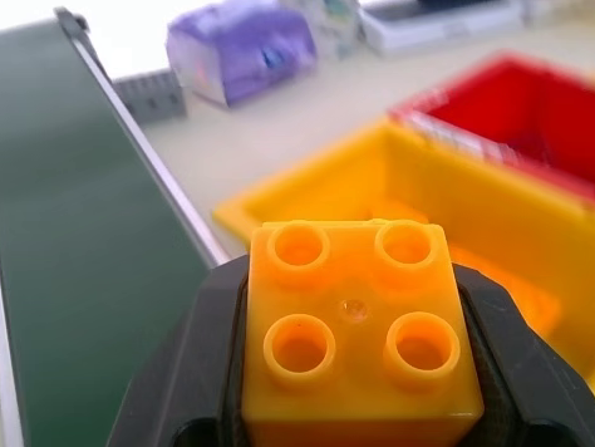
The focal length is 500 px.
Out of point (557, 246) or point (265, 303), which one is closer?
point (265, 303)

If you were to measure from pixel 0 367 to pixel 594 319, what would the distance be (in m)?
0.25

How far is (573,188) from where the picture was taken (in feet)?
0.73

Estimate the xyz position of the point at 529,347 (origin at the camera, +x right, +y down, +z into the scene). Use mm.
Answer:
(32, 17, 68)

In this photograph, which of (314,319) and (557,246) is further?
(557,246)

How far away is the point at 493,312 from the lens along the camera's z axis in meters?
0.08

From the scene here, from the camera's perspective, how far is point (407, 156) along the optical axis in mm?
276

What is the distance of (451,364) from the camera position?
0.215 ft

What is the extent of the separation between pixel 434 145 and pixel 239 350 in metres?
0.22

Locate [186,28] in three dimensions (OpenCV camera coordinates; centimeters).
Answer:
(-10.5, -18.6, 47.1)

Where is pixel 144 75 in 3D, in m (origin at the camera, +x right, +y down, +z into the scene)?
(-0.145, -0.140, 0.471)

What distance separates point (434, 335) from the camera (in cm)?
7.0

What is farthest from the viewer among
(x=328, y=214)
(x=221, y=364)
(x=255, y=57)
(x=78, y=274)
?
(x=255, y=57)

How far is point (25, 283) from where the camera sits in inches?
8.20

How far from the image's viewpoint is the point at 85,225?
236 mm

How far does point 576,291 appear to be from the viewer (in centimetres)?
22.6

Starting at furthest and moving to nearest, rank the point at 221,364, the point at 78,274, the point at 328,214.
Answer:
the point at 328,214 > the point at 78,274 > the point at 221,364

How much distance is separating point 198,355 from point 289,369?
0.01 metres

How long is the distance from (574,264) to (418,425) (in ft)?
0.62

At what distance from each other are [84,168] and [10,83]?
0.18m

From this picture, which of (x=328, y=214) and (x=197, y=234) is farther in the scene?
(x=328, y=214)

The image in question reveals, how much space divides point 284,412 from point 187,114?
0.44 meters

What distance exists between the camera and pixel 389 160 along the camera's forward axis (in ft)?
0.94
